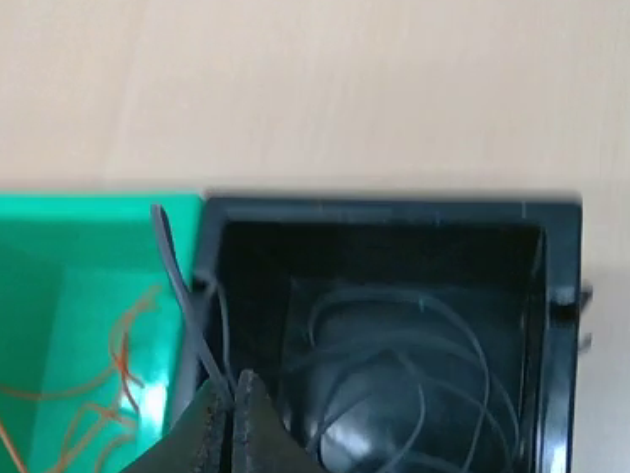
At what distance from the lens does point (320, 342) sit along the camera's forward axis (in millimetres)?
285

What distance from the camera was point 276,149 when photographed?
0.33 meters

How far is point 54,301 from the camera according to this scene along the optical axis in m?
0.32

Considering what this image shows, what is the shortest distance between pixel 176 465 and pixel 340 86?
0.878 ft

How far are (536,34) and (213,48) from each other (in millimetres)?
159

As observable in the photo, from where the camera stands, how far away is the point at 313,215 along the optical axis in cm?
23.6

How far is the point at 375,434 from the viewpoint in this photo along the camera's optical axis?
0.27m

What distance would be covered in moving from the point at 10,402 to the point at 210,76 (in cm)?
19.2

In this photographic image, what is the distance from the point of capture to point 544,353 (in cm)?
20.6

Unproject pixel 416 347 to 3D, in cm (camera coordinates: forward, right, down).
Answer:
(27.4, 4.1, 4.6)

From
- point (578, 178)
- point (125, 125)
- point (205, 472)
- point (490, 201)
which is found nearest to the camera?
point (205, 472)

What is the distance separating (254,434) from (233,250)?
0.494ft

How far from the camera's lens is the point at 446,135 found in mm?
310

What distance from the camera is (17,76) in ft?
1.30

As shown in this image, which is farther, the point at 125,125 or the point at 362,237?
the point at 125,125

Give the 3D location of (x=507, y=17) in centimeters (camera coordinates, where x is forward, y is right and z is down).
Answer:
(32.1, 8.7, -9.8)

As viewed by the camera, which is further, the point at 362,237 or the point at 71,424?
the point at 71,424

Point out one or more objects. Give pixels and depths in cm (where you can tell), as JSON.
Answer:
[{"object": "thin dark grey cable", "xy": [176, 269]}, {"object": "black bin", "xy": [392, 210], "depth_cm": 23.1}]
